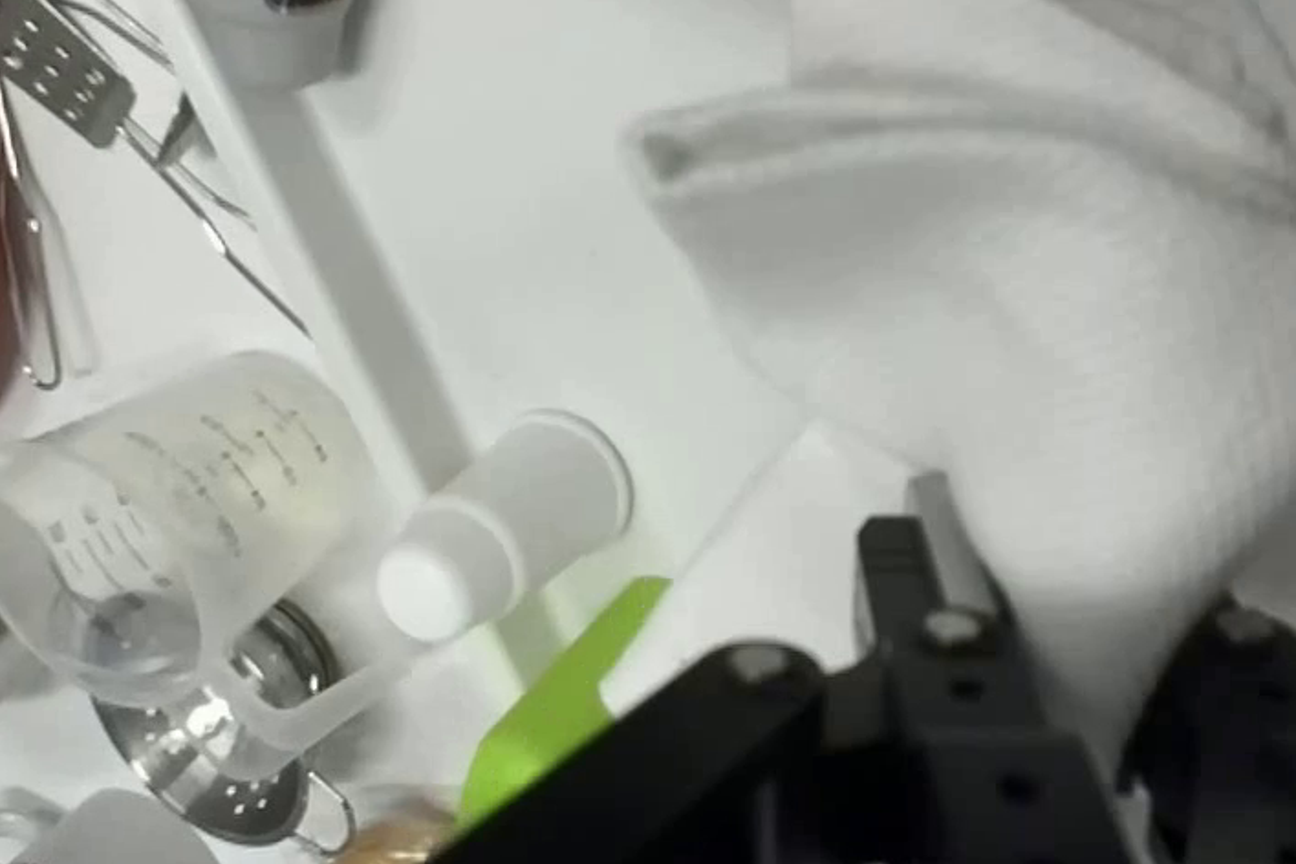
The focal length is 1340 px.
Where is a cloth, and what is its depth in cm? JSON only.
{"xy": [1053, 271], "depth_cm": 13.6}
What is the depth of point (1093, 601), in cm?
13.0
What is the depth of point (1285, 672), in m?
0.122
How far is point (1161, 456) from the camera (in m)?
0.130
